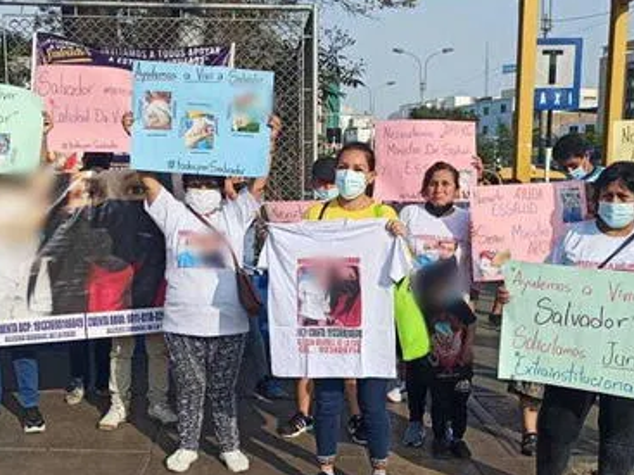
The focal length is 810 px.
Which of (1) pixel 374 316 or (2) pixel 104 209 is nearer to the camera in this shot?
(1) pixel 374 316

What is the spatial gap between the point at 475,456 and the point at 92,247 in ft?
8.89

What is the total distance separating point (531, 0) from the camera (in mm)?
6249

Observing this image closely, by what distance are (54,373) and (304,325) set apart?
3326 mm

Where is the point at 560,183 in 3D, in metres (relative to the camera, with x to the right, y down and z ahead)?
(1.46, -0.32, 4.96)

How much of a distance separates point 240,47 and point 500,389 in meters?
3.63

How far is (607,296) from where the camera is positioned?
150 inches

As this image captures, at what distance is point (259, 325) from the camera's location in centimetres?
628

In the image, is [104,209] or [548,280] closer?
[548,280]

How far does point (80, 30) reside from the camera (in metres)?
6.81

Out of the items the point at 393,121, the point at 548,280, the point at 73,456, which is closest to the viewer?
the point at 548,280

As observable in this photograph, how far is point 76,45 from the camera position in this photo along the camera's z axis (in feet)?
19.8

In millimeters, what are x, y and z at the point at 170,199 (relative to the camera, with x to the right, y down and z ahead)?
(-809, -209, 4459)

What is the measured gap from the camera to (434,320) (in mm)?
4730

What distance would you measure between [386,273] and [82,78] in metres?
2.89

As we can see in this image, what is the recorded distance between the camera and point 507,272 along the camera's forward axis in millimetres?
4025

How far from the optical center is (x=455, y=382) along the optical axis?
189 inches

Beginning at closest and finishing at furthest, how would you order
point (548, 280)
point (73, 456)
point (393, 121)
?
point (548, 280) → point (73, 456) → point (393, 121)

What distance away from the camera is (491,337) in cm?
836

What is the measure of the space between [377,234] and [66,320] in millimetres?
2230

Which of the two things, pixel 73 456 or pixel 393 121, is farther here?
pixel 393 121

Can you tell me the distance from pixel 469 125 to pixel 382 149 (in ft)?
2.03

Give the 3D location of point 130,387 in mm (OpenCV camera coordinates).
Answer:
(-1340, 1079, 5808)
